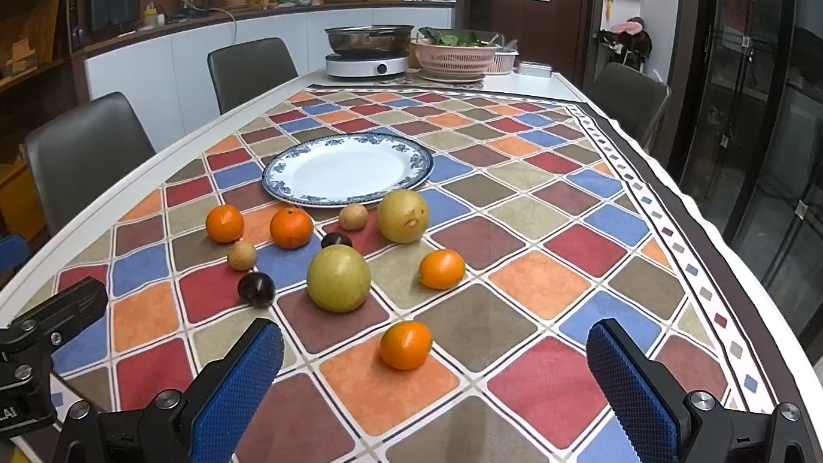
To approach the small tan round fruit at (242, 257) from the side away from the orange at (404, 343), do I come in from the right or left, in the camera view?
Left.
If the box drawn around the small tan round fruit at (242, 257) is expanded until it covers the orange at (404, 343) too, which vertical edge of the box stays where it was, the left or right one?
Left.
